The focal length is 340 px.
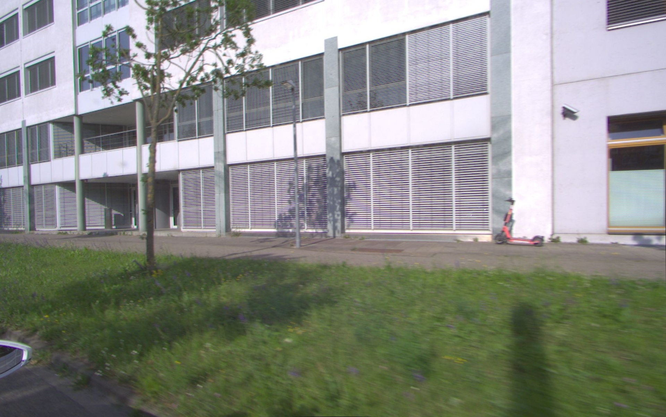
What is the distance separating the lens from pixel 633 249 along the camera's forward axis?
783 centimetres

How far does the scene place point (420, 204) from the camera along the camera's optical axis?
1120 centimetres

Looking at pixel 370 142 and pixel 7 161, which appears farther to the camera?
pixel 7 161

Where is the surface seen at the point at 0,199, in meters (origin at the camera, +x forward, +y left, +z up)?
(24.18, 23.63, 1.05)

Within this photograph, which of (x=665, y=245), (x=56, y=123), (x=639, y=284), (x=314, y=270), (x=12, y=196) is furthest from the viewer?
(x=12, y=196)

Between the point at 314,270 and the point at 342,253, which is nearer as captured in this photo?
the point at 314,270

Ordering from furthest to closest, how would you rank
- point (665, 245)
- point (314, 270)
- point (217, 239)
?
point (217, 239) → point (665, 245) → point (314, 270)

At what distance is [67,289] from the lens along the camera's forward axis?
581 cm

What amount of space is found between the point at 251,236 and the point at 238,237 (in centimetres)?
54

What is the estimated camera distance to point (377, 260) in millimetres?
7129

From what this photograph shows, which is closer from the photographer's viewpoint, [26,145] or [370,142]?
[370,142]

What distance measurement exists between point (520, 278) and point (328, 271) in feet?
9.53

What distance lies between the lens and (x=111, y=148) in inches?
846

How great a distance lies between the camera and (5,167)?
76.1ft

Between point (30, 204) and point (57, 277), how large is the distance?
66.4 ft

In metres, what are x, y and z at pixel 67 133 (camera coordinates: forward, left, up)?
(22.39, 17.50, 5.09)

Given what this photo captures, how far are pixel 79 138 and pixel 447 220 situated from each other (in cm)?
2036

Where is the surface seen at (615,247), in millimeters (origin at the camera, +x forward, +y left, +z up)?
(8217, -6808, -751)

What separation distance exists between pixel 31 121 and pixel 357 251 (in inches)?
951

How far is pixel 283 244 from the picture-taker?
10616 mm

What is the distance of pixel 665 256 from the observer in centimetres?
694

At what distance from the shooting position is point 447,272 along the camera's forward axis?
5.20 metres

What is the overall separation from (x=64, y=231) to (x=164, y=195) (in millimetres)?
5817
